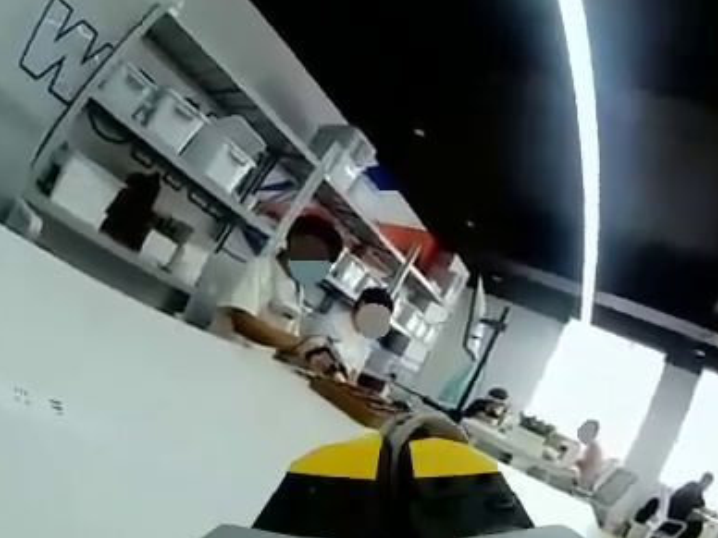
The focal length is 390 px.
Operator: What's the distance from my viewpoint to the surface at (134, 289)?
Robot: From the lens, the surface at (134, 289) is about 2.54 metres away.
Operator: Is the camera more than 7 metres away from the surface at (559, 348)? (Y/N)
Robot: N
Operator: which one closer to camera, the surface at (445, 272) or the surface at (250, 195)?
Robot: For the surface at (445, 272) versus the surface at (250, 195), closer to the camera is the surface at (250, 195).
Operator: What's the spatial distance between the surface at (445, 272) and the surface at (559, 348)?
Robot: The distance from the surface at (445, 272) to the surface at (559, 348) is 2.06 metres.
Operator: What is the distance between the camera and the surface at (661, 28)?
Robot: The camera is separated from the surface at (661, 28) by 1.30 metres.
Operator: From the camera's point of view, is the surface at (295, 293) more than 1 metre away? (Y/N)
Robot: Y
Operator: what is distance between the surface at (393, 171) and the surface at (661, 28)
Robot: The estimated distance from the surface at (661, 28) to the surface at (393, 171) is 3.01 metres.
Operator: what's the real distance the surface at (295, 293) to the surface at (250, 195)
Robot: The surface at (250, 195) lies at a distance from the surface at (295, 293) of about 1.19 metres.
